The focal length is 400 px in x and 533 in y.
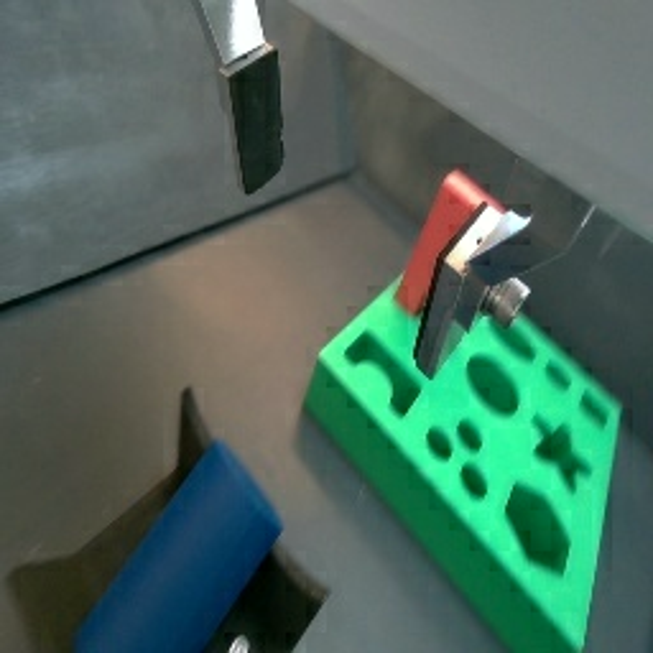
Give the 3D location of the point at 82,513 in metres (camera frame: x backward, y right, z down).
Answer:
(-0.255, -0.153, 0.091)

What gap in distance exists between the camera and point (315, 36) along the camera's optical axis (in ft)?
1.85

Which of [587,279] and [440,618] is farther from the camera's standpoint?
[587,279]

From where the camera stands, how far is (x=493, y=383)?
15.46 inches

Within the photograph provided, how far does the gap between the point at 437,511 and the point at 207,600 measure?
173mm

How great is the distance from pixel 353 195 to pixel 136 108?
0.979ft

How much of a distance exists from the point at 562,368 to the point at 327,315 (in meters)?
0.25

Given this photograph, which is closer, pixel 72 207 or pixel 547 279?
pixel 72 207

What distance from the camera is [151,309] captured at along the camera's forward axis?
0.36 meters

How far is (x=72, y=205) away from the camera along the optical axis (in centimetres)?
34.5

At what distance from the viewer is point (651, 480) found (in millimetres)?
435

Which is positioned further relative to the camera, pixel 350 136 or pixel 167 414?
pixel 350 136

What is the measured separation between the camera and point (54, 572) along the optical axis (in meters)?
0.22

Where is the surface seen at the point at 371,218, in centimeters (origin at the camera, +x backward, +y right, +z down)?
(-55.7, 7.3, -11.4)

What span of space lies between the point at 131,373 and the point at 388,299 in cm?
23.4

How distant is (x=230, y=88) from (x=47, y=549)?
9.23 inches

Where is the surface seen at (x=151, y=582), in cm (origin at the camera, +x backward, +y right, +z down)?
(-18.9, -8.0, 9.2)

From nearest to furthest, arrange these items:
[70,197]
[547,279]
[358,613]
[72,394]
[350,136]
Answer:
[358,613] → [72,394] → [70,197] → [547,279] → [350,136]

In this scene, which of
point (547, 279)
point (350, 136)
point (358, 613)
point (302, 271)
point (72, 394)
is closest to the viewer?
point (358, 613)

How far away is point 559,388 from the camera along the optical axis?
0.41 metres

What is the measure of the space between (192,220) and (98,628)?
0.30 m

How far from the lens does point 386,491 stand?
12.56 inches

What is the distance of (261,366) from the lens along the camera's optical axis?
0.36 m
